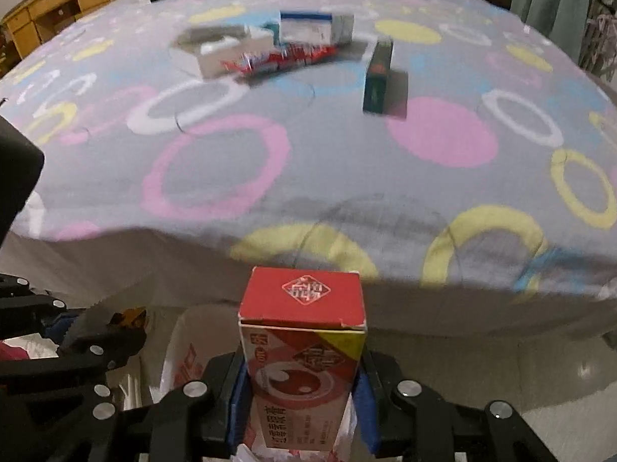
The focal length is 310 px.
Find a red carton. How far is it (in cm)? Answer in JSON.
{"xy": [302, 322], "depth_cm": 7.6}
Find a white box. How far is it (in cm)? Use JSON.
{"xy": [304, 27], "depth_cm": 26.7}
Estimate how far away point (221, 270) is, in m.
0.205
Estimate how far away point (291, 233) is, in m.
0.178
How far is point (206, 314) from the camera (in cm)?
37.5
